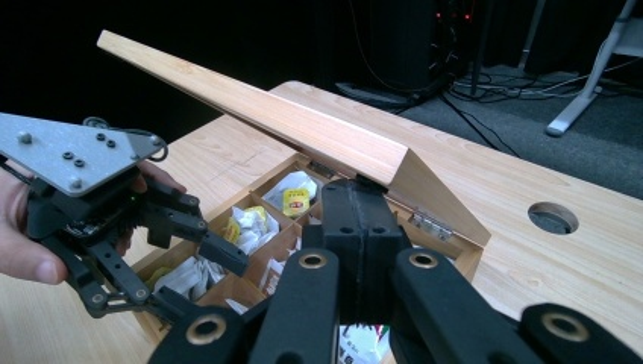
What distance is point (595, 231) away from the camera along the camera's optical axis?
0.357 m

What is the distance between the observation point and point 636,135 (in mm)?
1441

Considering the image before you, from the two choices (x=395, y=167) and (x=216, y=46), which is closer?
(x=395, y=167)

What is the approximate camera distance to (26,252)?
0.613ft

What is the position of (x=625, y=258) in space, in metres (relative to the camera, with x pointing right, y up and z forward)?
(0.307, -0.077, 0.330)

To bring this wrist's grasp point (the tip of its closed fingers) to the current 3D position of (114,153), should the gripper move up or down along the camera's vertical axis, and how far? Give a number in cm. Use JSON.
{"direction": "up", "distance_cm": 2.3}

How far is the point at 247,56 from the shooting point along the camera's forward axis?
1307mm

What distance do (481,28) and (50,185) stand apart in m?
1.710

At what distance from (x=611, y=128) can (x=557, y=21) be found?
2.194ft

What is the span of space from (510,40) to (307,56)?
1.302m

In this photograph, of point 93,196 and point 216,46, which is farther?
point 216,46

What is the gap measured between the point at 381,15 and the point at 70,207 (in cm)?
164.9

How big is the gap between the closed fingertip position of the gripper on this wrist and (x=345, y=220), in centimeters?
2.8

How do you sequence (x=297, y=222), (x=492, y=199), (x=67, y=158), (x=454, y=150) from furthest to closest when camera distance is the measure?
(x=454, y=150), (x=492, y=199), (x=297, y=222), (x=67, y=158)

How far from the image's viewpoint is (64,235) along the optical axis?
203mm

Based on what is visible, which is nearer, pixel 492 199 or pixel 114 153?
pixel 114 153

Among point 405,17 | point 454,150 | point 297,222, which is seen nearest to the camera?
point 297,222

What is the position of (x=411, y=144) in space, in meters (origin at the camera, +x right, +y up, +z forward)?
(0.140, 0.057, 0.507)

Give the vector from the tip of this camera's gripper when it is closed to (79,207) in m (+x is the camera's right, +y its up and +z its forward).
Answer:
(-0.152, -0.008, 0.082)

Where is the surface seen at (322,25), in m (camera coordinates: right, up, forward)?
(0.006, 0.732, 1.534)

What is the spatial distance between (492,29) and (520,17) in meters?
0.153

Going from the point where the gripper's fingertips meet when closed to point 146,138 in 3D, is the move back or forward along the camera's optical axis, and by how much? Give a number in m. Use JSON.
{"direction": "forward", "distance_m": 0.097}

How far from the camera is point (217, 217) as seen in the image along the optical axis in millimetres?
336

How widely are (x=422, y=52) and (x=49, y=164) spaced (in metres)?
1.682

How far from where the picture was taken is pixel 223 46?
1205mm

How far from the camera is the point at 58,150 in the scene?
179mm

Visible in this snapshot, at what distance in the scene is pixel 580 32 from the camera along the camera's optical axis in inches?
68.88
